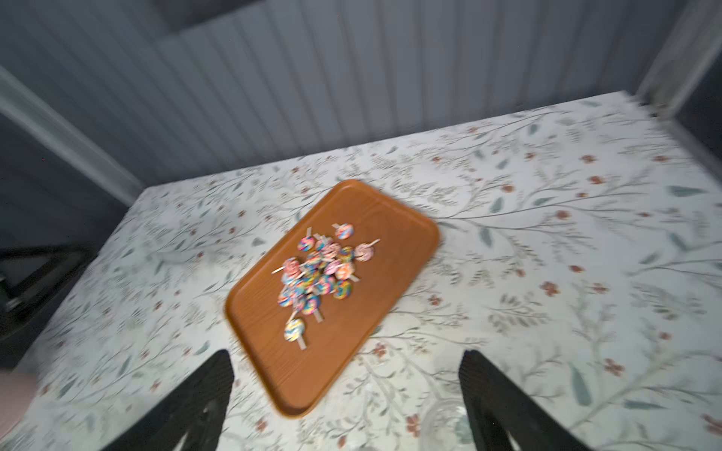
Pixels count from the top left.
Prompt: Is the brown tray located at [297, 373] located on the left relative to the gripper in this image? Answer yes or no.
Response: yes

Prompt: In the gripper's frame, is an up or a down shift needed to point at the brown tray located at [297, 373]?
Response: The gripper should go down.

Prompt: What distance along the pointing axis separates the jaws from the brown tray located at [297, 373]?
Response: 143 mm ahead.

